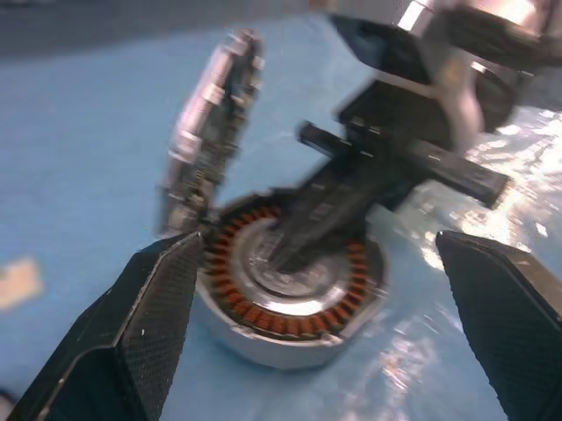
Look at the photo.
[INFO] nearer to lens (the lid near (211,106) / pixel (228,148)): The lid near (211,106)
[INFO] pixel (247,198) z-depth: 165 millimetres
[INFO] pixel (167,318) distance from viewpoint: 76 millimetres
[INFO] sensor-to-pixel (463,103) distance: 150 millimetres
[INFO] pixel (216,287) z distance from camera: 143 millimetres
